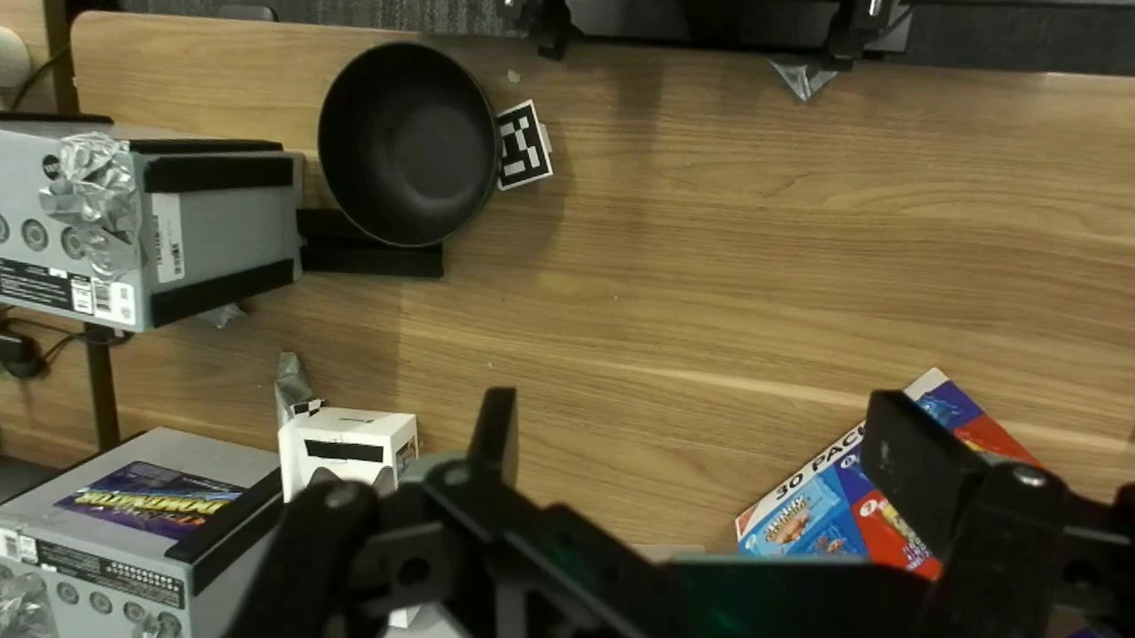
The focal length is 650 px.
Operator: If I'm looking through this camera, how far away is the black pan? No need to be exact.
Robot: 0.63 m
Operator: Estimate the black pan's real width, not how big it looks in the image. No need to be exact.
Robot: 0.17 m
